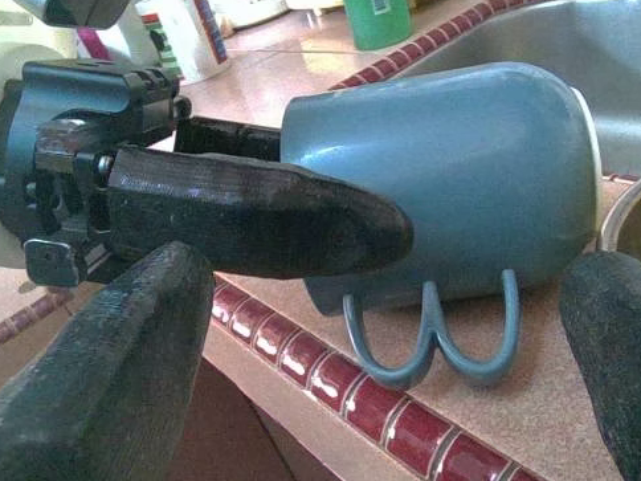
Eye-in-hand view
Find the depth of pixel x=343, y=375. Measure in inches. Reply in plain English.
From the lens, pixel x=343, y=375 is about 7.3 inches away.
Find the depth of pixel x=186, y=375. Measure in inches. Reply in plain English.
From the lens, pixel x=186, y=375 is about 3.4 inches away.
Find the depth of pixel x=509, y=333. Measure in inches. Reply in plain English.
From the lens, pixel x=509, y=333 is about 6.1 inches away.
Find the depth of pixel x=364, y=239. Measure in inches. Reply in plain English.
From the lens, pixel x=364, y=239 is about 4.9 inches away.
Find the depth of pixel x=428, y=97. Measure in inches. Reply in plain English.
From the lens, pixel x=428, y=97 is about 6.6 inches away.
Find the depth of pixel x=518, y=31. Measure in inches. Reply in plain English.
From the lens, pixel x=518, y=31 is about 21.2 inches away.
